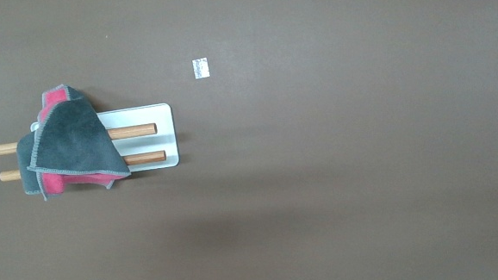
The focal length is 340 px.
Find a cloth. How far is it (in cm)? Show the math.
Position in the image: (70, 150)
Edge pixels: (21, 173), (102, 125)
Size in the image = √((102 − 21)² + (173 − 125)²) = 94 px
Real size ≈ 12.2 cm
Distance from the camera = focal length × real size ÷ size in the image = 340 × 12.2 ÷ 94 = 44.1 cm
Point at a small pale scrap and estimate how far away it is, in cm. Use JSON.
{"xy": [200, 64], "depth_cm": 54.2}
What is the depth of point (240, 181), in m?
0.569
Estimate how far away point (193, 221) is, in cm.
58.1
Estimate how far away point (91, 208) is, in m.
0.582
